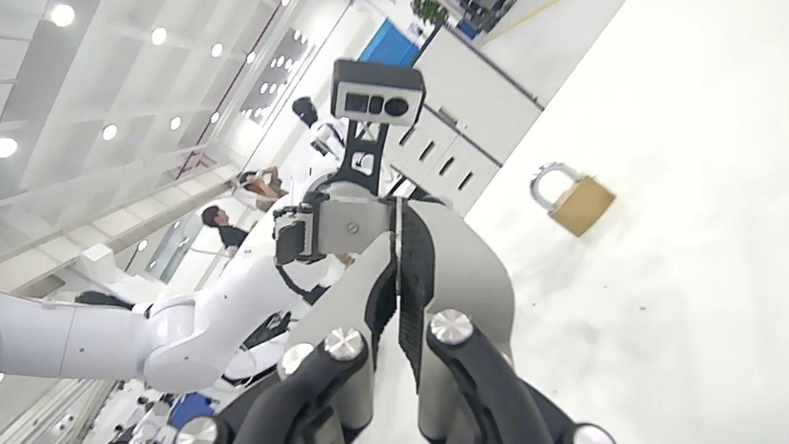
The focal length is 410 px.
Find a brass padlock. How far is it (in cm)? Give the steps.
Pixel: (576, 200)
Endpoints: (550, 218), (585, 173)
Size in pixels = sqrt((585 - 550)**2 + (218 - 173)**2) = 57 px
True size ~ 4.3 cm
Depth = focal length * true size / size in pixels = 410 * 4.3 / 57 = 30.9 cm
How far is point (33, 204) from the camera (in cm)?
414.2
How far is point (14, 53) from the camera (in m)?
2.994
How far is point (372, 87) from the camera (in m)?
0.284
